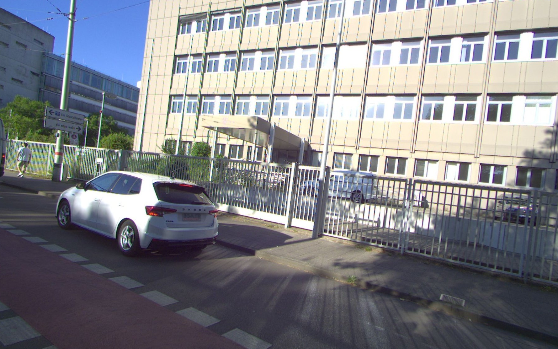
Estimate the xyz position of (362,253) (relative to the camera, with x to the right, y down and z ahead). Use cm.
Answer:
(213, 193, 774)

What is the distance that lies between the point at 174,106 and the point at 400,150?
88.6 ft

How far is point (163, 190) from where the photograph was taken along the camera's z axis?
17.9 ft

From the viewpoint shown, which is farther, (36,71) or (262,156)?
(36,71)

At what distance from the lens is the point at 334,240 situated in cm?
874

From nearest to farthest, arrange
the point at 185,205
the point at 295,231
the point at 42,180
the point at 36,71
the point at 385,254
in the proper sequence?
the point at 185,205
the point at 385,254
the point at 295,231
the point at 42,180
the point at 36,71

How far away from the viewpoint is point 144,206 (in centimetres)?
532

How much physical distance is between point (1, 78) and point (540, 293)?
261 ft

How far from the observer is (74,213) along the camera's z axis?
653 centimetres

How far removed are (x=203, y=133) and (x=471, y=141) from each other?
86.6 feet

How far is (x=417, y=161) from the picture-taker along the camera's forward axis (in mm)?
25855

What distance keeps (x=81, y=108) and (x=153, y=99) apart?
44781 mm

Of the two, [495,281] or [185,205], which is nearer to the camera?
[185,205]

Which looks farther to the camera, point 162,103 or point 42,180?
point 162,103

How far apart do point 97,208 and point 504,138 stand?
1060 inches

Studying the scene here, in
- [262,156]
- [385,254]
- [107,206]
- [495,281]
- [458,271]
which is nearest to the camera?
[107,206]

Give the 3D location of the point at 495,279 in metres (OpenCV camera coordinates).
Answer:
(4.65, 2.17, 6.42)

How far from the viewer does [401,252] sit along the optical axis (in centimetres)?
781

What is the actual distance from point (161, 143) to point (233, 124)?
1988 centimetres

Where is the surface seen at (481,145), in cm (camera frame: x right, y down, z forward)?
(1574, -219, 2363)

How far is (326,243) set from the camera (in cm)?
841

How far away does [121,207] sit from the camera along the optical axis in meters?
5.60

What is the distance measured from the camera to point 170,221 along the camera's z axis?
17.3 feet
